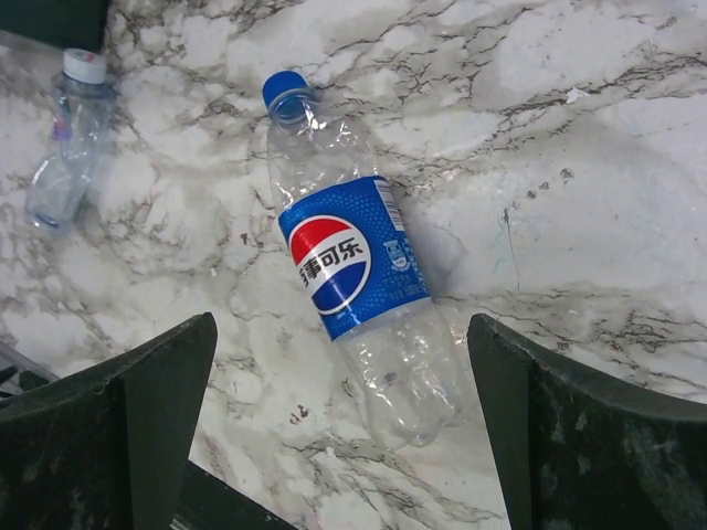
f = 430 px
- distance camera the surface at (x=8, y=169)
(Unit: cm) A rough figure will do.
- Approximately 54 cm.
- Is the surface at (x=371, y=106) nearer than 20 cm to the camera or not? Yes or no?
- No.
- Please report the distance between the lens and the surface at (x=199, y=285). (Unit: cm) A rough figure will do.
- Approximately 36 cm.
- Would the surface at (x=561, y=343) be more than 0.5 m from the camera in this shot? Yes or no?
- No.
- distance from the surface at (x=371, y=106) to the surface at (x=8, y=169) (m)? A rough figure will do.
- Approximately 0.53 m.
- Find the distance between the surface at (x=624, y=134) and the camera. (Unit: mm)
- Approximately 199 mm.
